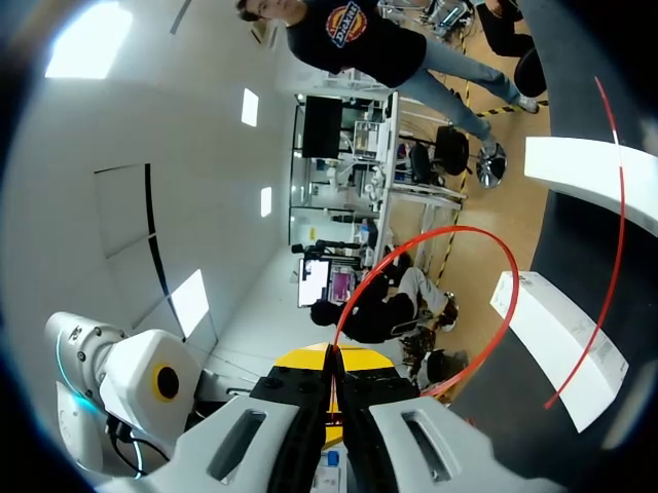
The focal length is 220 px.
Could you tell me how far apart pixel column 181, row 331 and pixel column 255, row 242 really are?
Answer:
About 2.53 m, straight-line.
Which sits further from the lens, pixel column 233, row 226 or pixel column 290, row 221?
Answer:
The farther one is pixel column 290, row 221.
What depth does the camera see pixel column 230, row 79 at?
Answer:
I'd estimate 1.96 m.
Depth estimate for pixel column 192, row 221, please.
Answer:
Looks like 2.00 m.
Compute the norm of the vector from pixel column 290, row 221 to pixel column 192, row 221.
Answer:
Just about 3.64 m.
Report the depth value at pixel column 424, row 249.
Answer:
Approximately 2.47 m.
